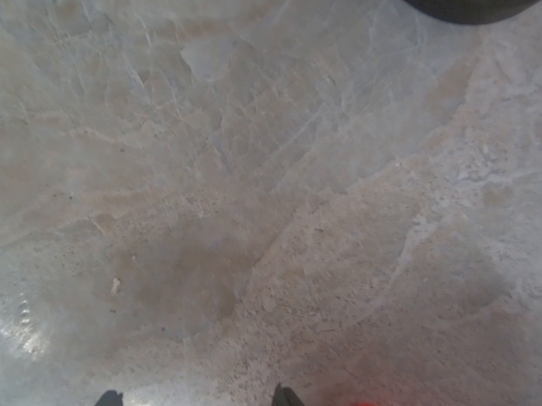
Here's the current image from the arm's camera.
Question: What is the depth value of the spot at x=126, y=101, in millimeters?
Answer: 93

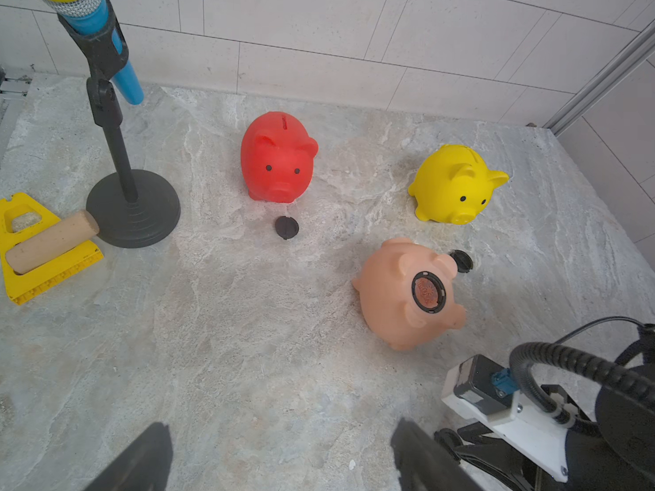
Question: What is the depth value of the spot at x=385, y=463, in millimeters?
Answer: 314

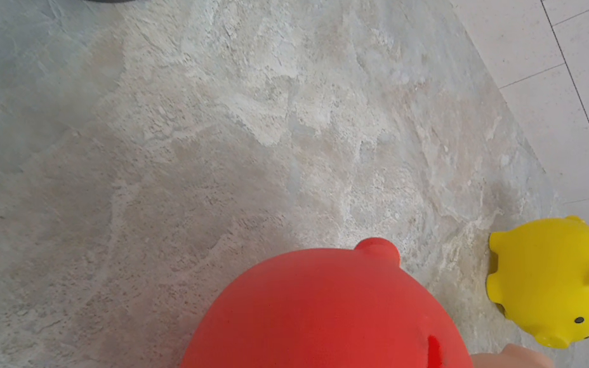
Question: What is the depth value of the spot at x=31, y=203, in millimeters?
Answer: 144

